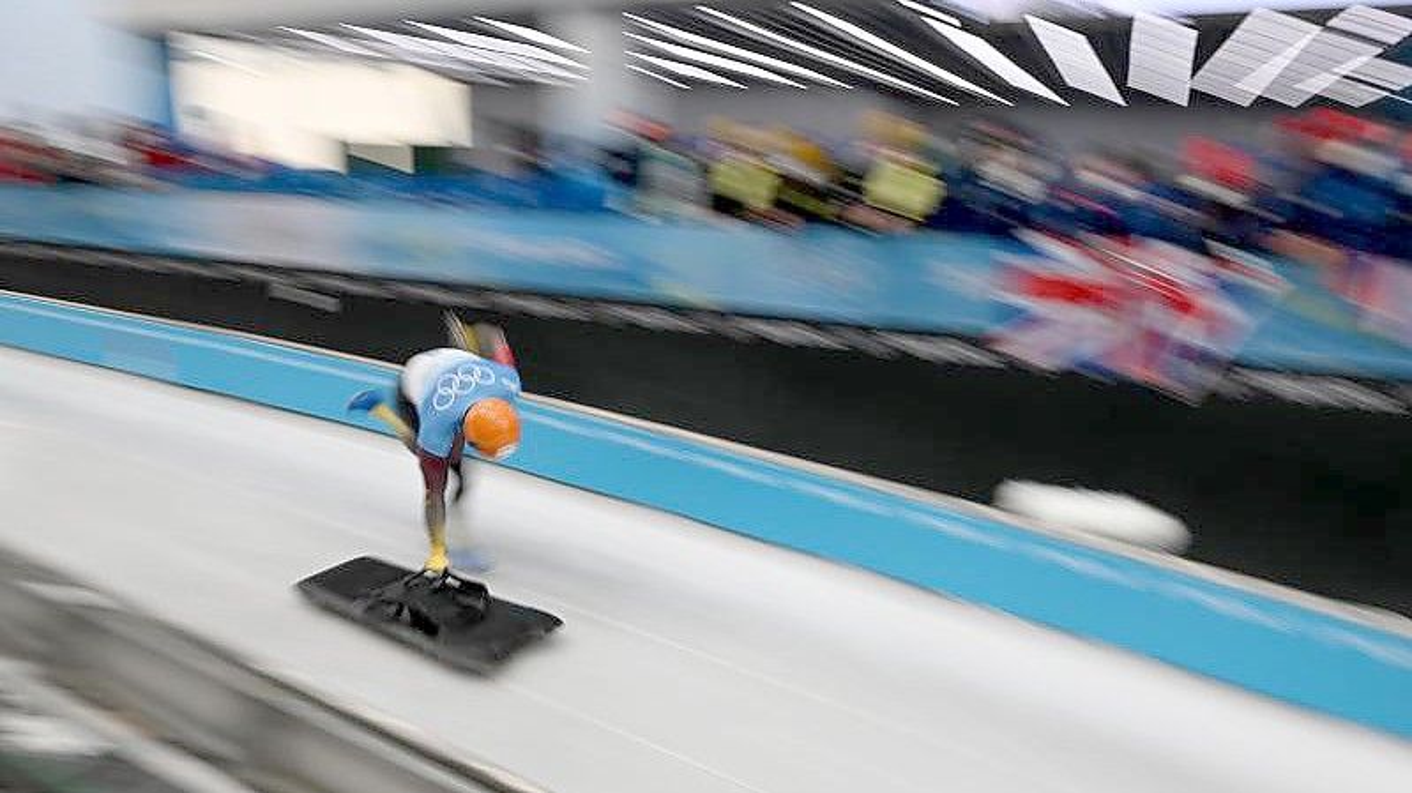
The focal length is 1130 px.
From the viewpoint of this shot, is the small object on ice located at x=430, y=611 under 300 cm away? Write 1 for yes and 0 for no. Answer: 0
how far apart the point at x=1087, y=309 and the small object on ice located at x=430, y=611 Answer: 261 cm.
In this picture, how far from the camera is the point at x=591, y=186? Answer: 514 cm.
Give me the range from the camera to the point at x=1087, y=309. Answer: 398 cm.
From this vantage point, how far off is the point at x=1096, y=359? Answer: 403 cm.
Let me know the depth of the point at x=1147, y=355. Answer: 391 cm.
Measure how far the point at x=1147, y=355 and the point at x=591, y=186 are from each other. Answer: 252 cm.
